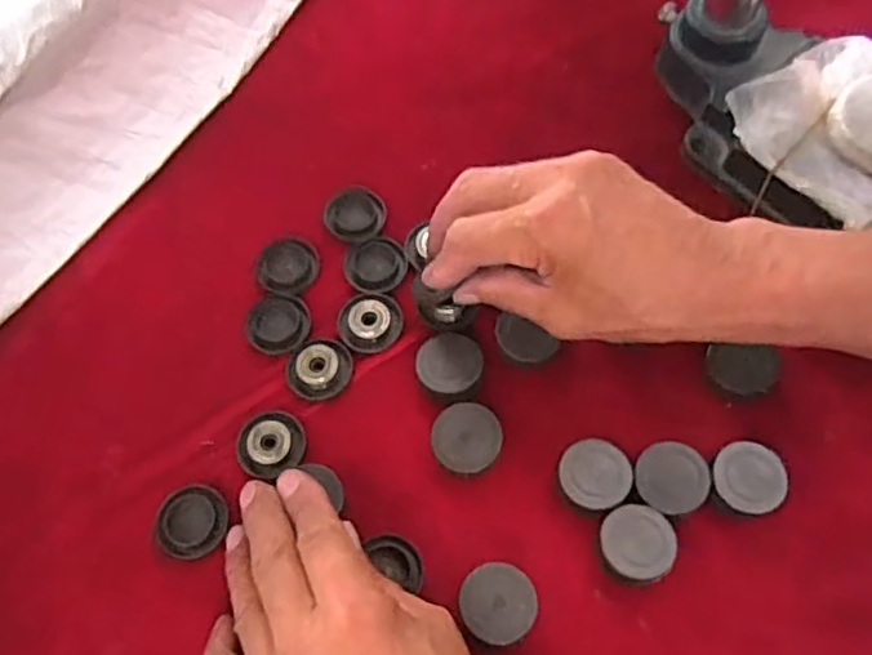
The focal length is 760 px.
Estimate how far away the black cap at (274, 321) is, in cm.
39.8
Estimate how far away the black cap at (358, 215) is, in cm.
41.8
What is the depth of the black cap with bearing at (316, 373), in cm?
38.4
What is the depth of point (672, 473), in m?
0.344
